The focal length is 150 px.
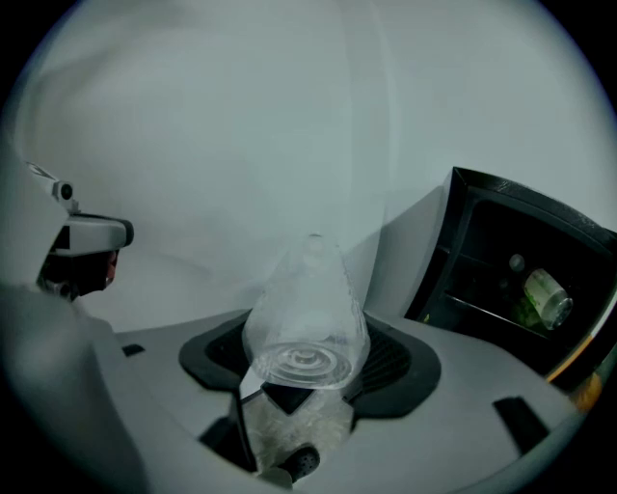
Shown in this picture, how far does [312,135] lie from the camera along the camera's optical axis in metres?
0.374

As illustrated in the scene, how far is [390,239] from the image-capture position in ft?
1.799

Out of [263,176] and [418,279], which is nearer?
[263,176]

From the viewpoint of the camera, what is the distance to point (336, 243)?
611mm

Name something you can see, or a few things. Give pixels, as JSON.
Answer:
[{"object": "bottle", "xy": [306, 319]}, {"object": "green label", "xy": [546, 296]}, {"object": "fridge", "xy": [500, 260]}]

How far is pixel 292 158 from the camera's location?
1.180 feet

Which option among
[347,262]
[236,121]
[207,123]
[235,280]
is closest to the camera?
[207,123]

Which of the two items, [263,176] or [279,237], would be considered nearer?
[263,176]

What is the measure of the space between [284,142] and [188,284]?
413mm

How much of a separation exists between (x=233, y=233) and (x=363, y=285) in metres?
0.575

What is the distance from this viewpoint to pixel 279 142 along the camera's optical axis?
31.8 centimetres

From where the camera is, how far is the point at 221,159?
249 millimetres

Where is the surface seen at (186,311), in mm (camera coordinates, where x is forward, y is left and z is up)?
(272, 295, -168)

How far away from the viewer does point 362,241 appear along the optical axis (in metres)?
0.581

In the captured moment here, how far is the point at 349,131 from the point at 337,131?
7.2cm

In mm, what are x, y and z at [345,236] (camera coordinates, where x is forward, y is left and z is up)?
(631, -163, 22)

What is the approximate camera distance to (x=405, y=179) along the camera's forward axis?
1.444ft

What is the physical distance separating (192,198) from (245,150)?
150 millimetres
